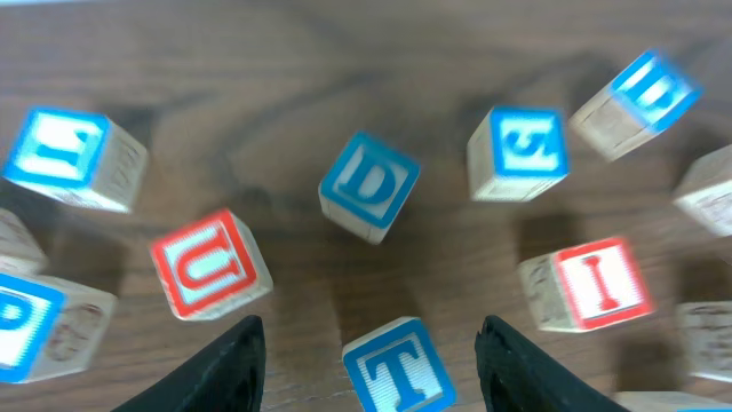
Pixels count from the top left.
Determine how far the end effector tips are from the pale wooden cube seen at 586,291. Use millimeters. 86 mm
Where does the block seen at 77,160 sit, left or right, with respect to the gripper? Left
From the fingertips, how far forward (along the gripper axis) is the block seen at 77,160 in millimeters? 58 mm
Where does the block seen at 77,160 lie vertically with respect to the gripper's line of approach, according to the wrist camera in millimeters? 28 mm up
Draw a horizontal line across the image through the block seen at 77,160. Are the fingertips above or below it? Below
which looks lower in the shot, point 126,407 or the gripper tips Point 126,407
